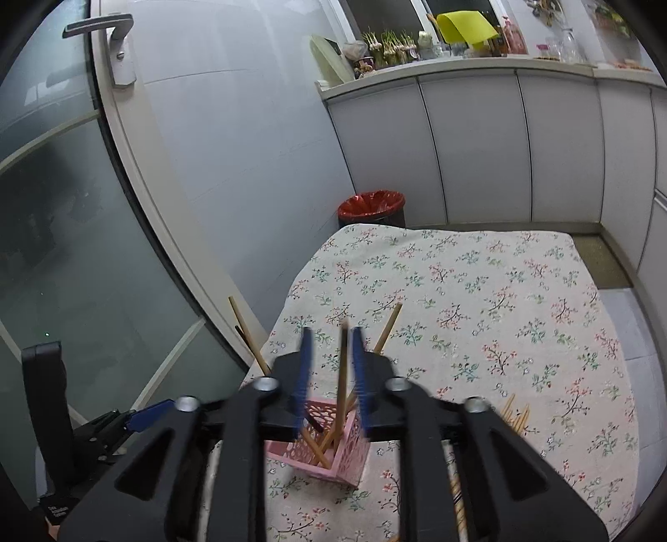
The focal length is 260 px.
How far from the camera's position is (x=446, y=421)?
2.60 inches

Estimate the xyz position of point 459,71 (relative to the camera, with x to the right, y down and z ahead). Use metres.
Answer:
(0.458, -0.731, 0.631)

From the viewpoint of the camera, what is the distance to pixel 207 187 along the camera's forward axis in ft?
1.639

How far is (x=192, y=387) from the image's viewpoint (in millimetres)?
334

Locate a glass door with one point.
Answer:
[63,250]

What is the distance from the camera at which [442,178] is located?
0.934m

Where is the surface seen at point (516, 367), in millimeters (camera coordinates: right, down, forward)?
(245, 127, 263)

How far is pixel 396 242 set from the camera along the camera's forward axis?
0.586 m

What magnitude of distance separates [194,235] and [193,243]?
0.040ft

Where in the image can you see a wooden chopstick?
(343,375)

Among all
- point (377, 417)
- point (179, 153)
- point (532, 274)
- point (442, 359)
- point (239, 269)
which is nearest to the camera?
point (377, 417)

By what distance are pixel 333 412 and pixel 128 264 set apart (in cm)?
31.6

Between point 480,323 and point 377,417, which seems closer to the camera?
point 377,417

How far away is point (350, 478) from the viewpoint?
0.200m

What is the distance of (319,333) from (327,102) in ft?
3.103

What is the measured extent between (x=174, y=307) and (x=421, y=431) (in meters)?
0.377

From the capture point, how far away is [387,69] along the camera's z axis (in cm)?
112.9

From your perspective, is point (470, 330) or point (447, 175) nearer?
point (470, 330)

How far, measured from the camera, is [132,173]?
243mm
